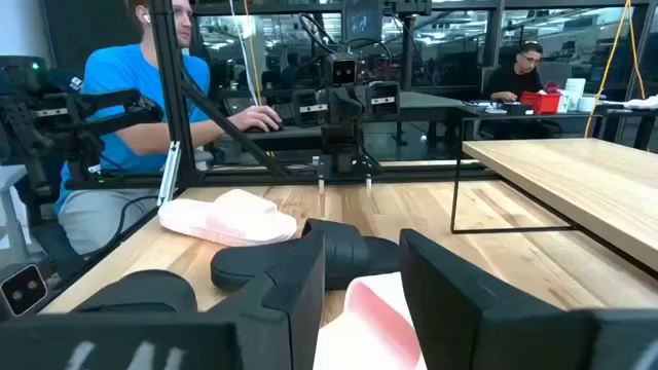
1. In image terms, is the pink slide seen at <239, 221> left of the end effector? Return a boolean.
True
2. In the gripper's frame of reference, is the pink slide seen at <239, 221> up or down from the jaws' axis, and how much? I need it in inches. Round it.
Down: 6 inches.
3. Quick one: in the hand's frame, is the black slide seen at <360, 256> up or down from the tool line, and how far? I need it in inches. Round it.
Down: 6 inches.
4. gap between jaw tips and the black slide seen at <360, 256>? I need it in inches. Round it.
11 inches.
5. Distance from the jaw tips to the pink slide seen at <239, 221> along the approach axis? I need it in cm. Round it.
34 centimeters.
